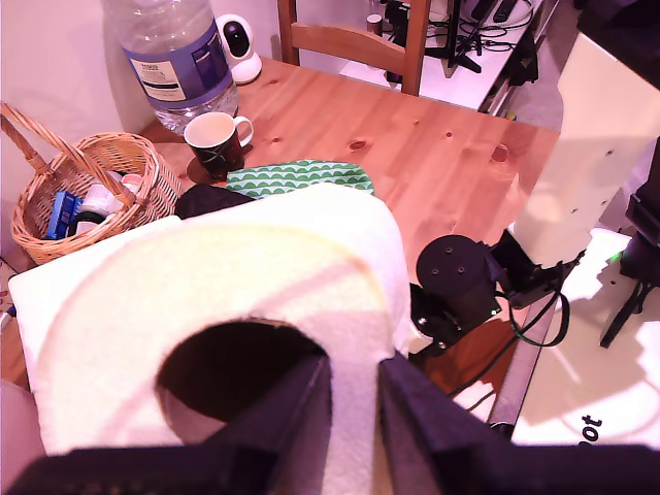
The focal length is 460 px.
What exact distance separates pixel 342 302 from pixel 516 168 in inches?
27.65

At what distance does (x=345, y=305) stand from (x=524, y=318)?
21.23 inches

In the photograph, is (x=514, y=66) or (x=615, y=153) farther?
(x=514, y=66)

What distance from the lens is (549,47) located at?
198.2cm

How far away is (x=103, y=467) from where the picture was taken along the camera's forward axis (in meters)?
0.056

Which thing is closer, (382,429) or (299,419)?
(299,419)

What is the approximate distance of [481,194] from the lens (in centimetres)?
71.4

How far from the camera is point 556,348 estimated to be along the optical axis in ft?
1.843

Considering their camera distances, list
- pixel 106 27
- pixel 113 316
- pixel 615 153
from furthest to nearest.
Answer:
pixel 106 27 → pixel 615 153 → pixel 113 316

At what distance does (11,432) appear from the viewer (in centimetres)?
49.0

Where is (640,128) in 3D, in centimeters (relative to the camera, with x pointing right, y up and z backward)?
(20.0, 8.2, -30.8)

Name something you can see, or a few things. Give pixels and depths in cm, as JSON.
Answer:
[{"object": "paper towel roll", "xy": [207, 299], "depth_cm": 11.0}]

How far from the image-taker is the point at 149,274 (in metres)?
0.110

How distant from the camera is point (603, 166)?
341 mm

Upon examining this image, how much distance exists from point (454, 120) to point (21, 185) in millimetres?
711

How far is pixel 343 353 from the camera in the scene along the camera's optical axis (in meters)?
0.114

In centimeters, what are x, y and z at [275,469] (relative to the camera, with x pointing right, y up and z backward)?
(-1.0, -3.4, -7.5)

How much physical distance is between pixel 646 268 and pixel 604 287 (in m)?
0.055
